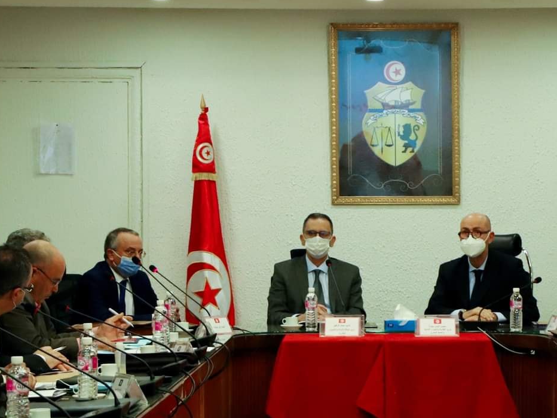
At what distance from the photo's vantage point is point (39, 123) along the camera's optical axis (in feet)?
25.7

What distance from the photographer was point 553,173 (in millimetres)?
7631

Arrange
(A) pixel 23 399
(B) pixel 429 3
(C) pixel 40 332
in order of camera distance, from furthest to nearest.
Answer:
(B) pixel 429 3 > (C) pixel 40 332 > (A) pixel 23 399

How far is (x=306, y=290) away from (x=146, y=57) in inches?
83.2

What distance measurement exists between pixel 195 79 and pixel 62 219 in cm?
122

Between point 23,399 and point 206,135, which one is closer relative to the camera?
point 23,399

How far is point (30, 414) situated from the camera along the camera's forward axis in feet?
10.3

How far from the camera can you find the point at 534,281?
6.14 meters

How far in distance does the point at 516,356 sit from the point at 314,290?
1305 millimetres

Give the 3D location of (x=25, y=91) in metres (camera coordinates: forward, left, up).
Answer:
(7.83, 1.58, 0.73)

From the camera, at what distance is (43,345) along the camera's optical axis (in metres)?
5.13

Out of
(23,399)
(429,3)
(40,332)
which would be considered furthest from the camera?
(429,3)

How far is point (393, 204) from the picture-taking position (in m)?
7.69

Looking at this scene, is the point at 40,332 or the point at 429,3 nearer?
the point at 40,332

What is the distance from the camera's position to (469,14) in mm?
7650

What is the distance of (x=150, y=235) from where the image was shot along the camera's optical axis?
782 cm

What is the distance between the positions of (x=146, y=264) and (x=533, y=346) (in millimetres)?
2985

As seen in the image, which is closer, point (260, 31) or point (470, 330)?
point (470, 330)

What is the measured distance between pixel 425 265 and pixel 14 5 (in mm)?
3008

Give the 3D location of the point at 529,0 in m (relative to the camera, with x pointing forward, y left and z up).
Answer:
(7.29, -1.52, 1.26)

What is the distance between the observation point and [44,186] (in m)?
7.83

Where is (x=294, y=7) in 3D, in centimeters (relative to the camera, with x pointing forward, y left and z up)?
(758, -10, 124)

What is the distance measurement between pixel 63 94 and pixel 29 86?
0.21 m
